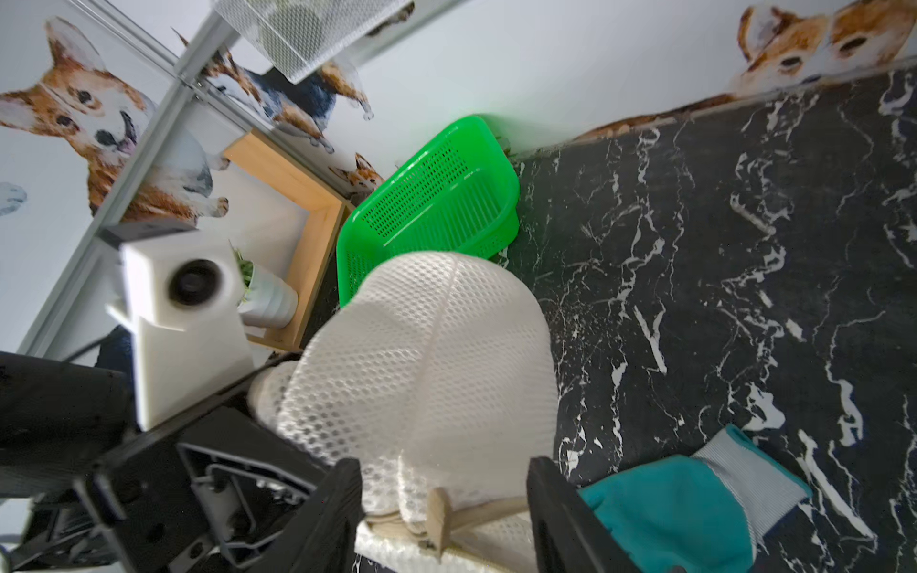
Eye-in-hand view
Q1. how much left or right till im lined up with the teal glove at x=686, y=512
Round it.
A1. Right 23 cm

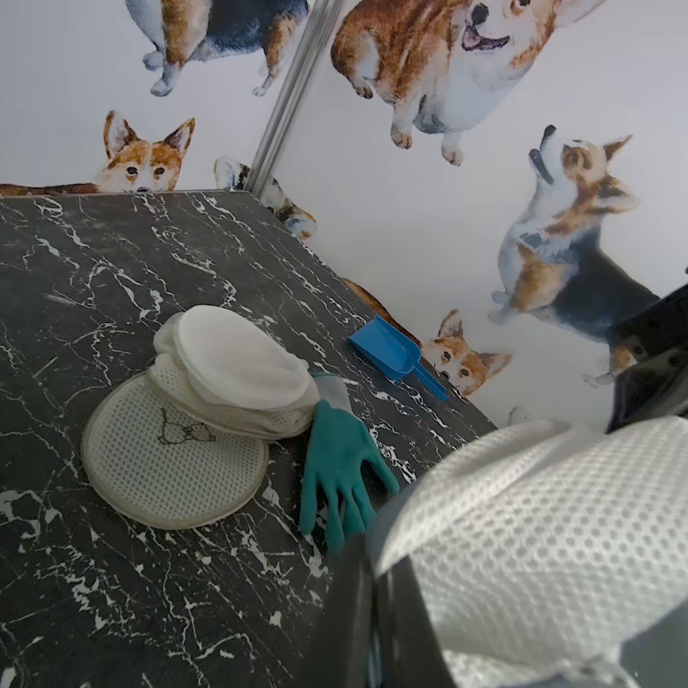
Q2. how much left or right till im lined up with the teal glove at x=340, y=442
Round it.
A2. Left 4 cm

